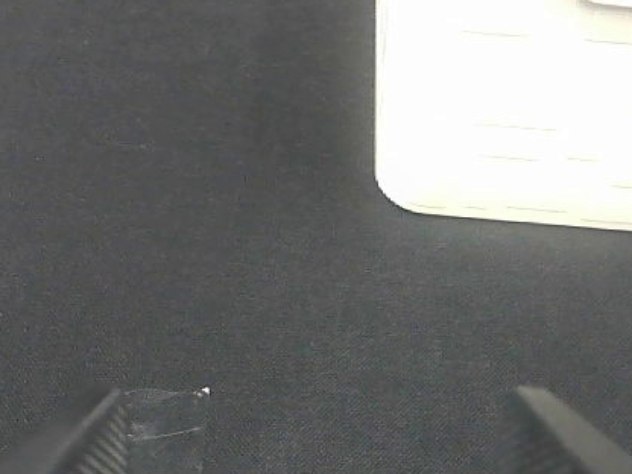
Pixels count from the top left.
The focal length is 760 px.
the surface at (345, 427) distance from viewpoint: 392 millimetres
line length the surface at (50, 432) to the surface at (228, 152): 426 millimetres
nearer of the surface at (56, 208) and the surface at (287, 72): The surface at (56, 208)
